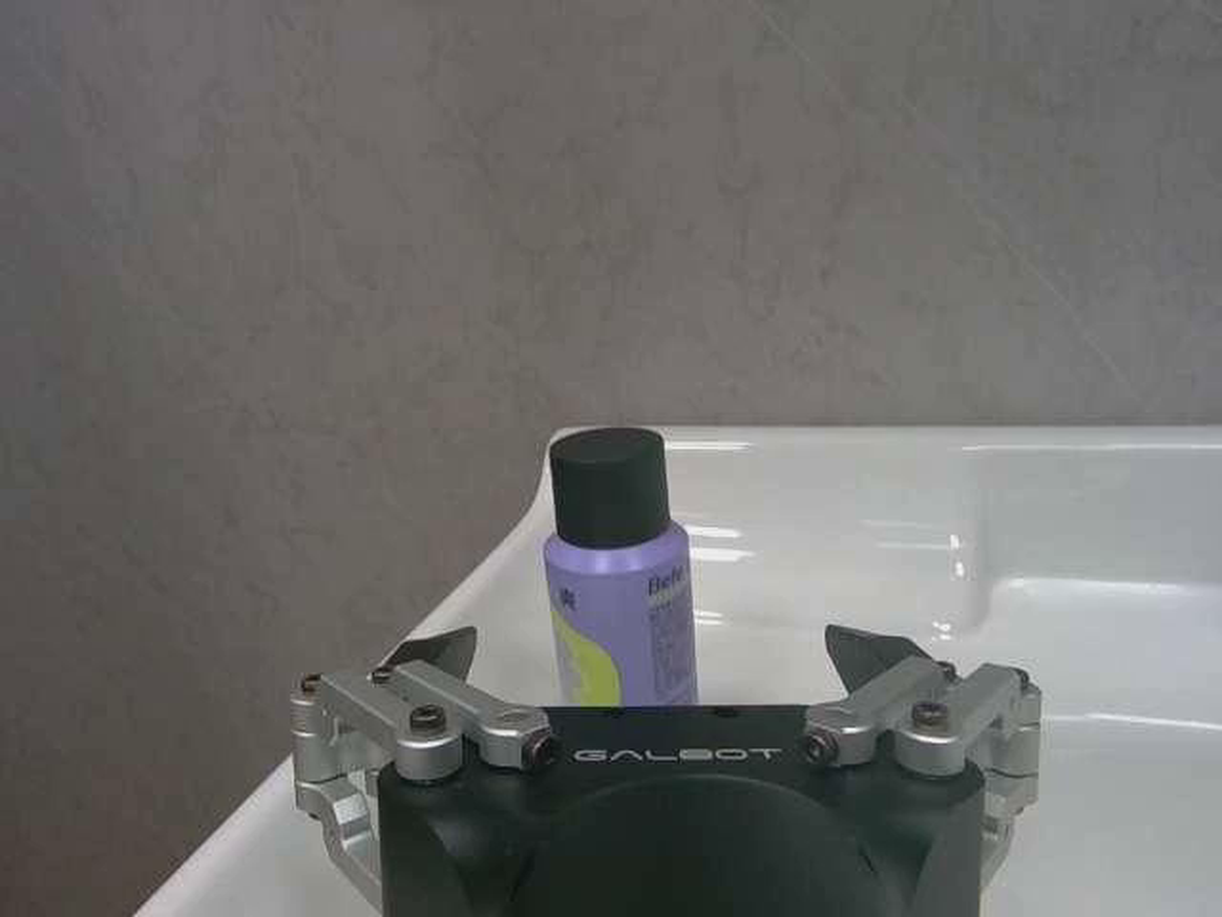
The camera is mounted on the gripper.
Q: The black cap at (608, 472) — how wide is it in reality?
1. 20 millimeters
2. 48 millimeters
3. 31 millimeters
A: 3. 31 millimeters
